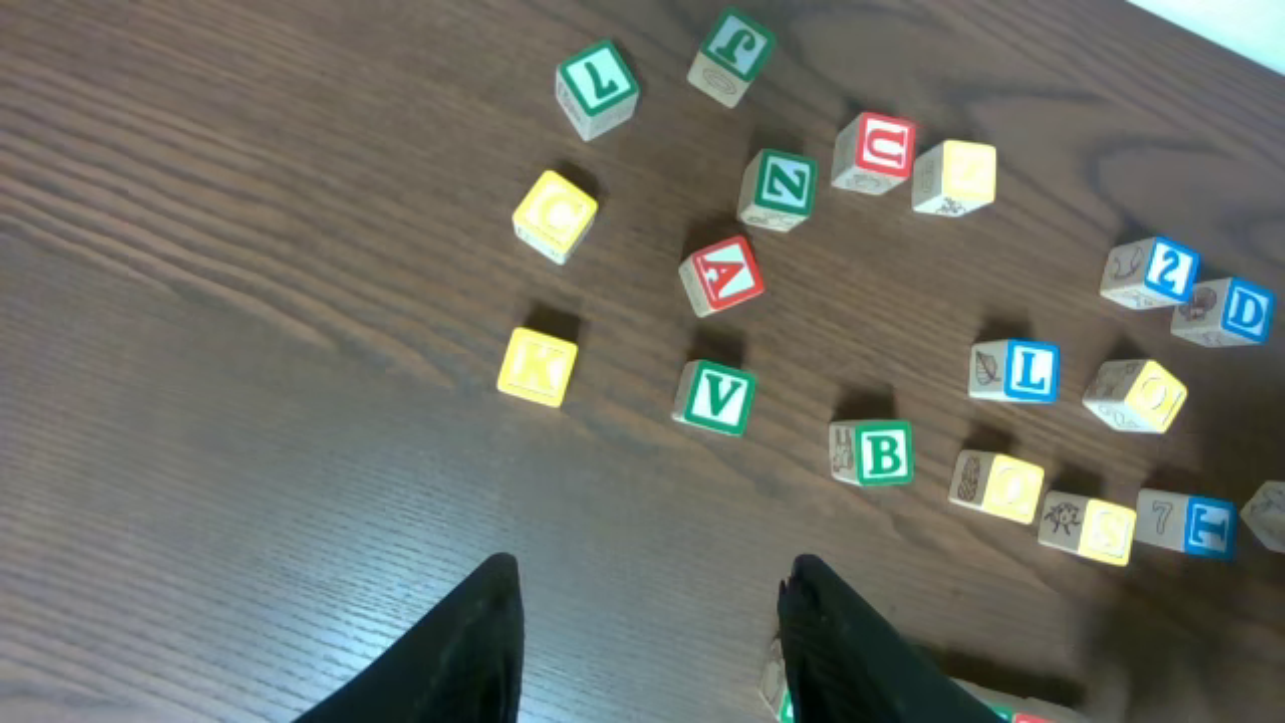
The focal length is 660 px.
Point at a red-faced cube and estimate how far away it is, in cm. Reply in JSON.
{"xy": [872, 163], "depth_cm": 32.8}
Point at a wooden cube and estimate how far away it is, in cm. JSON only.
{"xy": [1135, 394], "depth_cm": 34.3}
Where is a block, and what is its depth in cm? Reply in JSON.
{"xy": [1225, 320], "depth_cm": 35.4}
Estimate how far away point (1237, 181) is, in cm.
39.7
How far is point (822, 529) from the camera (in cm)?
34.5
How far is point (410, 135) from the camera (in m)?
0.324
